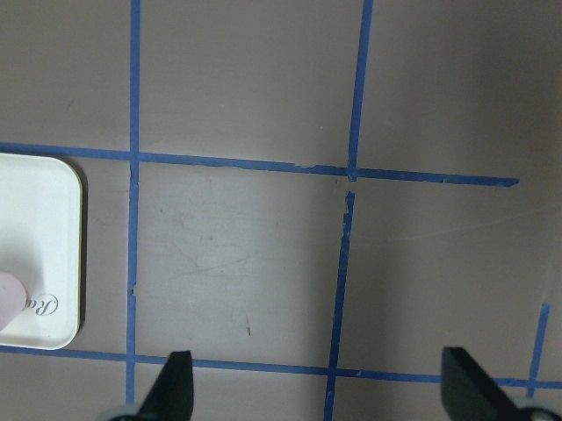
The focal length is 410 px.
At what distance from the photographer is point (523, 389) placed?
48.9 centimetres

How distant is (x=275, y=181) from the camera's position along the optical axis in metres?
0.45

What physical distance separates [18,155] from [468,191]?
1.620 ft

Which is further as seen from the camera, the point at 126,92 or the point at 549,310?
the point at 549,310

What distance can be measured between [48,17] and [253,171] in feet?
0.88

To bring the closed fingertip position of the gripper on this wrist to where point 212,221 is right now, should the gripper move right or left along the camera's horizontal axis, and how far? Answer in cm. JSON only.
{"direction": "left", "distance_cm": 9.3}

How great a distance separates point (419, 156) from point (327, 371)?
273 millimetres

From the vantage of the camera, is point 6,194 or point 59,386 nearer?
point 6,194

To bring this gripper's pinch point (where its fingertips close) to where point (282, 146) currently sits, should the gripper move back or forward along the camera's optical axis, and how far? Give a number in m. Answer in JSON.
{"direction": "forward", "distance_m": 0.285}

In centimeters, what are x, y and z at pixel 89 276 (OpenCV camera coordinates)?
(-22.5, 7.5, 47.1)

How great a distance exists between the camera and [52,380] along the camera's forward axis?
492 millimetres

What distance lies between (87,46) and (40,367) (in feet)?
1.24

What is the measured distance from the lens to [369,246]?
463 mm

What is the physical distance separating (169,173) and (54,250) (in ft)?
0.53

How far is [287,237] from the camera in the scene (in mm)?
462

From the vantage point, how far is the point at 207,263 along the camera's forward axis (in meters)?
0.47

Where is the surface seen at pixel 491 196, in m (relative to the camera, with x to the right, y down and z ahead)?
(0.231, -0.018, 0.453)

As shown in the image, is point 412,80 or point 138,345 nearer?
point 412,80

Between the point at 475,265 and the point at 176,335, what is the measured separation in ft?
1.17

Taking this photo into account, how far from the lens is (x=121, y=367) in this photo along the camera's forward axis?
1.603ft

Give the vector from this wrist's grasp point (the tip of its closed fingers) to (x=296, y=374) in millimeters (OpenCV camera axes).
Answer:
(3, 137, 328)

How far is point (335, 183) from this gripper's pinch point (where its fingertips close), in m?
0.31

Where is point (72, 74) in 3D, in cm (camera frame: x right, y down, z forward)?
(-22.5, -14.8, 43.5)

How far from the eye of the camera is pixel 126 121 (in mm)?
442

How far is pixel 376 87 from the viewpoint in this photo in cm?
43.5
